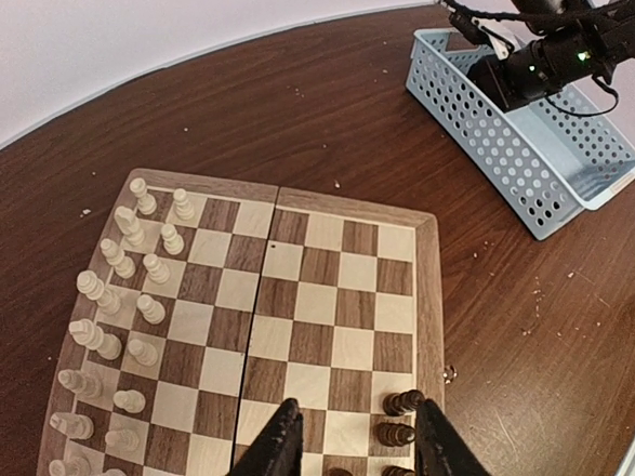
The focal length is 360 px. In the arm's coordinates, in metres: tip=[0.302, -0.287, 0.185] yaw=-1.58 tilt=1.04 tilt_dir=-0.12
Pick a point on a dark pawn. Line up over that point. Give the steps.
Dark pawn: at (397, 405)
Going straight down, the gripper lands at: (318, 433)
Gap right in the image ≈ 0.047 m
Gap up in the image ≈ 0.018 m
Image right, in the arm's axes = (cos(yaw), sin(yaw)) = (cos(-1.58), sin(-1.58)) = (-0.009, -1.000)
Image up, in the arm's axes = (-sin(yaw), cos(yaw)) = (1.000, -0.009)
Move = gap right · image right + gap up · image up = 0.047 · (-0.009, -1.000) + 0.018 · (1.000, -0.009) = (0.018, -0.047) m
New position = tip + move = (0.302, -0.287) + (0.018, -0.047) = (0.320, -0.334) m
Distance to move = √(0.018² + (-0.047)²) = 0.050 m
Lined up already (within 0.02 m)? 0.050 ≥ 0.02, so no
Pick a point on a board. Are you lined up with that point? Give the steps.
Board: at (299, 294)
Going straight down, the gripper lands at: (318, 433)
Gap right in the image ≈ -0.019 m
Gap up in the image ≈ 0.099 m
Image right, in the arm's axes = (cos(yaw), sin(yaw)) = (cos(-1.58), sin(-1.58)) = (-0.009, -1.000)
Image up, in the arm's axes = (-sin(yaw), cos(yaw)) = (1.000, -0.009)
Move = gap right · image right + gap up · image up = -0.019 · (-0.009, -1.000) + 0.099 · (1.000, -0.009) = (0.099, 0.018) m
New position = tip + move = (0.302, -0.287) + (0.099, 0.018) = (0.401, -0.269) m
Distance to move = √(0.099² + 0.018²) = 0.101 m
Lined up (within 0.02 m)? 0.101 ≥ 0.02, so no
